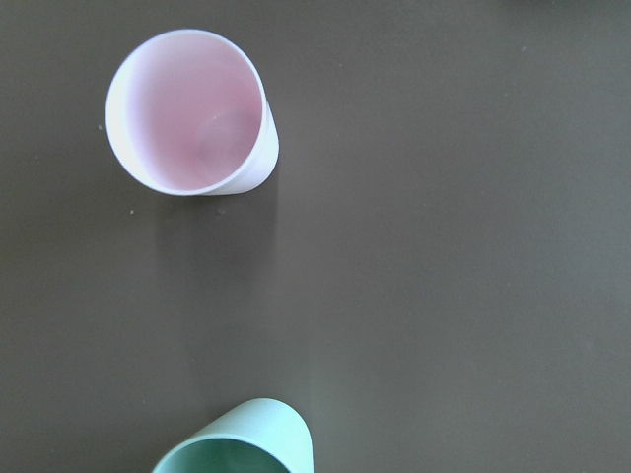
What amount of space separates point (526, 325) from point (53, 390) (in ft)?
0.934

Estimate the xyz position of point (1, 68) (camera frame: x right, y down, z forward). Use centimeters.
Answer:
(-20.1, -10.7, 28.9)

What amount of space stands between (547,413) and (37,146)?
343 millimetres

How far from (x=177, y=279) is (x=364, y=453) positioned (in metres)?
0.149

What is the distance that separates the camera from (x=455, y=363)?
260 millimetres

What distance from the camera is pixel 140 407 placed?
0.900 ft

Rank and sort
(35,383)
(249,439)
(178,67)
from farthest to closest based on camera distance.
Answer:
1. (35,383)
2. (178,67)
3. (249,439)

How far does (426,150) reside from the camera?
26.5 centimetres

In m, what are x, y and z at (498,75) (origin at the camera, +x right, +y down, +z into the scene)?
(0.105, -0.092, 0.263)

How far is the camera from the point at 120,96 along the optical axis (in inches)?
8.15

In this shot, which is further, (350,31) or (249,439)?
(350,31)

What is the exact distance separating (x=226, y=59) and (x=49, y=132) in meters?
0.142

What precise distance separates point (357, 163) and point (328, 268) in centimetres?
6.4

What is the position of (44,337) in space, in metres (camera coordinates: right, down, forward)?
(-0.168, 0.063, 0.281)

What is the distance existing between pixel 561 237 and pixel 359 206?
0.115m

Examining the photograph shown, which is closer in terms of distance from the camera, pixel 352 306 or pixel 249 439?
pixel 249 439

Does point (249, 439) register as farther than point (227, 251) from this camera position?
No

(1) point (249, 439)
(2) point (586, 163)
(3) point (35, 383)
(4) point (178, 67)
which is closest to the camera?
(1) point (249, 439)

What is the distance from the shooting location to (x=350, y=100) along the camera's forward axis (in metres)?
0.270

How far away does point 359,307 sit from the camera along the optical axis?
0.265 meters

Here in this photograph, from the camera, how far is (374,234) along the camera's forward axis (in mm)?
266

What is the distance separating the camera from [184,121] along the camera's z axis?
25.5 centimetres

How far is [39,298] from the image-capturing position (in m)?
0.282
